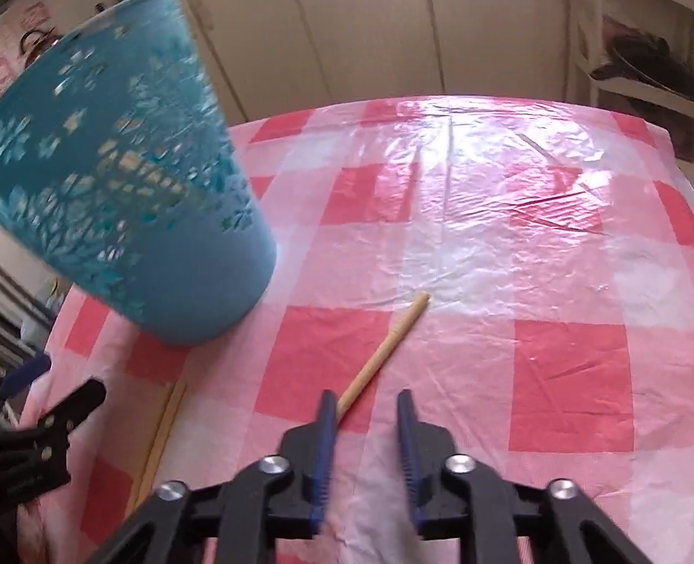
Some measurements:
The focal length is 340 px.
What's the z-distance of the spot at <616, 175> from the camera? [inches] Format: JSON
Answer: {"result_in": 6.5}
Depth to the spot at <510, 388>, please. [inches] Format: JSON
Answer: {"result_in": 4.6}
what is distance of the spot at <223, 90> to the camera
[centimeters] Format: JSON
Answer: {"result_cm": 109.1}
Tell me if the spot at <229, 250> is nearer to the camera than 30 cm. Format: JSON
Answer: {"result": true}
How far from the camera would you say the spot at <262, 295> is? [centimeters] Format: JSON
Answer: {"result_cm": 18.1}
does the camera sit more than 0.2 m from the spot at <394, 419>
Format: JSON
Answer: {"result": false}
